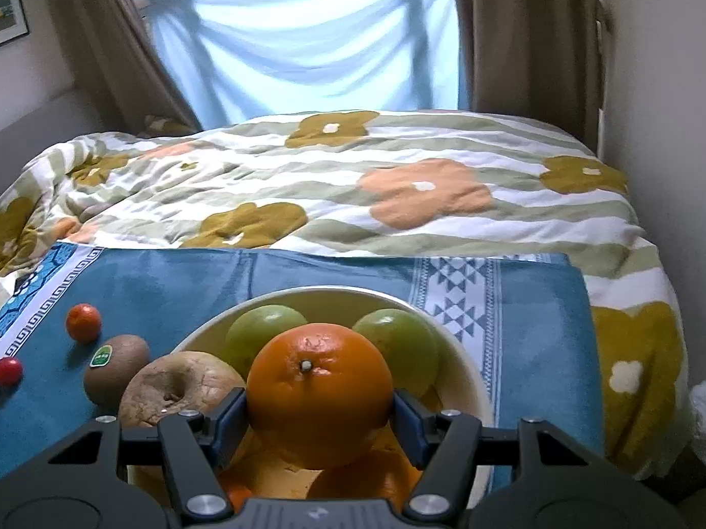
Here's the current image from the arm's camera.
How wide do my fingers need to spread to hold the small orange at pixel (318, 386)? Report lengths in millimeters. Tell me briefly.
It measures about 49 mm.
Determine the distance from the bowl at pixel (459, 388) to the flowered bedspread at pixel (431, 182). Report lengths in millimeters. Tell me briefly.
It comes to 661 mm.
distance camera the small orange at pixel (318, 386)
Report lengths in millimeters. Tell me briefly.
Approximately 117 mm.
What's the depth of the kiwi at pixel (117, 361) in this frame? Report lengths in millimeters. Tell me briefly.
Looks like 243 mm.
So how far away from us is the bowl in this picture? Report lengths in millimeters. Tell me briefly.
192 mm, roughly.
